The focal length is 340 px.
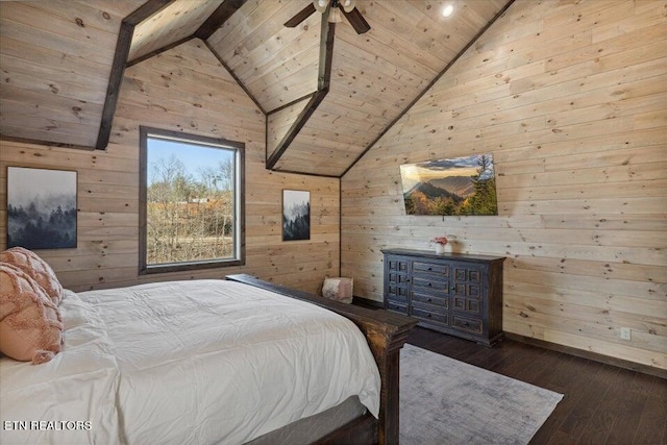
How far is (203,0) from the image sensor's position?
10.9ft

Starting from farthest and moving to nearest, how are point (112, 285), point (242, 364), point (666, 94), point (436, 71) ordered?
point (436, 71), point (112, 285), point (666, 94), point (242, 364)

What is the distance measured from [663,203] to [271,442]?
3759 mm

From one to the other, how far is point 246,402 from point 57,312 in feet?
3.23

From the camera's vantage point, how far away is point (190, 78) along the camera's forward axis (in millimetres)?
4246

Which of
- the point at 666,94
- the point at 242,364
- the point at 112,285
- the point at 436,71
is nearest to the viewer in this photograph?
the point at 242,364

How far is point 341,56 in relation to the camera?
3832 millimetres

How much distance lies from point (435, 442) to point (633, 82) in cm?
364

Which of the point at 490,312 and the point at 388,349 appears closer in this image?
the point at 388,349

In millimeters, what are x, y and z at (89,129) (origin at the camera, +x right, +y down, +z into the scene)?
(-2441, -926, 3418)

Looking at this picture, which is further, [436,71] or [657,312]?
[436,71]

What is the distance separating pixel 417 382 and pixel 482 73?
3.70 metres

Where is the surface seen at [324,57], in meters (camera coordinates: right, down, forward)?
(-0.10, -1.78, 3.71)

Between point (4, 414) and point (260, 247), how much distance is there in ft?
12.9

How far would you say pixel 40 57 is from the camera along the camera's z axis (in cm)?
273

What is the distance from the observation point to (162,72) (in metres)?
4.03

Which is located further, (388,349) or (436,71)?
(436,71)

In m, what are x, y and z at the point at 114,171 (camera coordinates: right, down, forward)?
(-2.38, -0.55, 3.71)

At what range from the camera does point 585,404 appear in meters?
2.61

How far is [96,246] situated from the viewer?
3.62m

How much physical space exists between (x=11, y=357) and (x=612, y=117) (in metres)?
4.69

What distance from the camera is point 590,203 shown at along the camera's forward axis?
3.46 meters

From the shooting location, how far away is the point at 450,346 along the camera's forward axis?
3.80 meters
